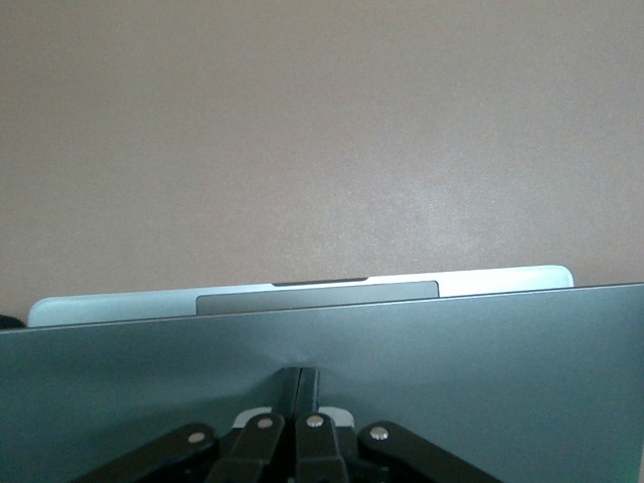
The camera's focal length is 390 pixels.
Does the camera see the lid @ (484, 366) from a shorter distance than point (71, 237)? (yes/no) yes
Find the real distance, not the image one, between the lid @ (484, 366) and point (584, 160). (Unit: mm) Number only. 162
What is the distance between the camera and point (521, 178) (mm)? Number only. 242
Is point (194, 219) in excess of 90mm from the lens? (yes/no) yes
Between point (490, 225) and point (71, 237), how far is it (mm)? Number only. 242
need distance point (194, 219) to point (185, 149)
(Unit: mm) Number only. 41
